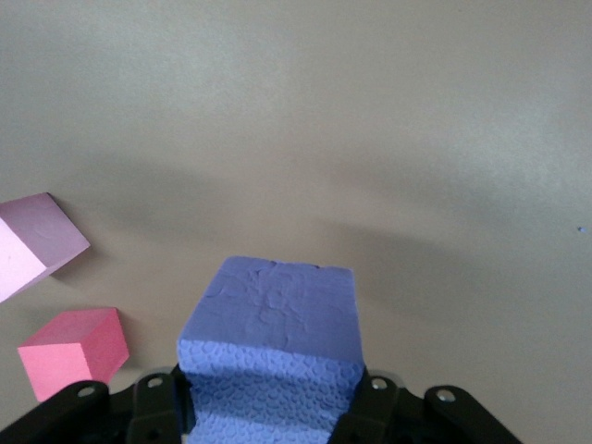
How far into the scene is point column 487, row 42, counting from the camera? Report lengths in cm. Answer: 28.1 cm
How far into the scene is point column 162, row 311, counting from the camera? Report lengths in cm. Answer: 36.4 cm
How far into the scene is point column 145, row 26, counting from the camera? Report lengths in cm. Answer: 28.8 cm
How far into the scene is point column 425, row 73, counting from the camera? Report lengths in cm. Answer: 28.9 cm
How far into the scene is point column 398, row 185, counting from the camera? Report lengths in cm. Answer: 31.6 cm
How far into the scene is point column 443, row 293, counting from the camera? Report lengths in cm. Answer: 34.5 cm
